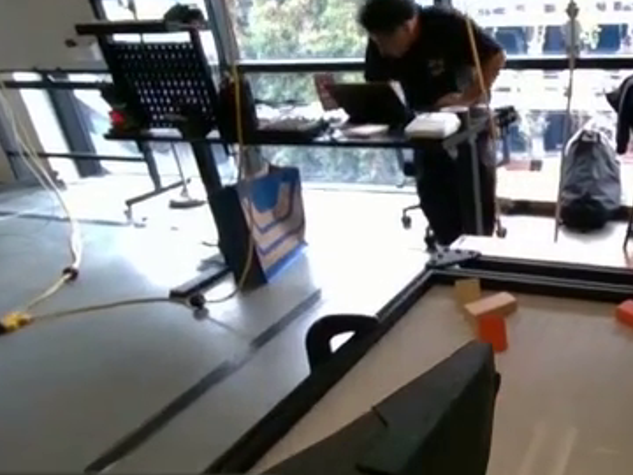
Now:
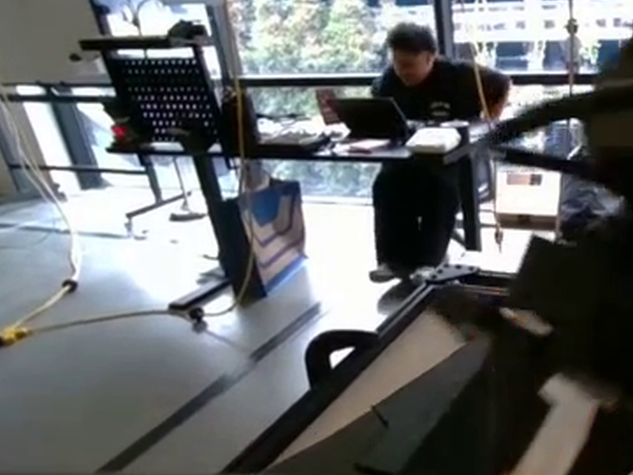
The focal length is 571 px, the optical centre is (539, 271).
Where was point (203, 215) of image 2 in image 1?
[202, 202]
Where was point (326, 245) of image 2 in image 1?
[326, 232]
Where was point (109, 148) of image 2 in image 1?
[107, 135]
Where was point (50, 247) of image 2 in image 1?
[49, 234]
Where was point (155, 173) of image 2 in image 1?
[154, 160]
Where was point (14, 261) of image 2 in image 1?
[15, 249]
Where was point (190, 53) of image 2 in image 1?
[187, 38]
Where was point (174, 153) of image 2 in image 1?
[173, 140]
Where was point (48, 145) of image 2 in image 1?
[45, 132]
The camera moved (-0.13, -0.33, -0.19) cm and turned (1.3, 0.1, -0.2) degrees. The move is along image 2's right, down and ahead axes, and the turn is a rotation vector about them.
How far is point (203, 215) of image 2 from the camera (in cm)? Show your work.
Same point in image 1: (202, 202)
Lens distortion: small
Corrected for the turn = (202, 202) rotated by (-1.3, -0.1, 0.2) degrees = (202, 214)
Shift in x = 202 − 203 = -1 px, too small to triangulate
Depth ≈ 372.9 cm
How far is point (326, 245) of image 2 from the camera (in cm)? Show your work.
Same point in image 1: (326, 232)
Lens distortion: small
Corrected for the turn = (326, 232) rotated by (-1.3, -0.1, 0.2) degrees = (325, 244)
Shift in x = 325 − 326 = -1 px, too small to triangulate
Depth ≈ 346.7 cm
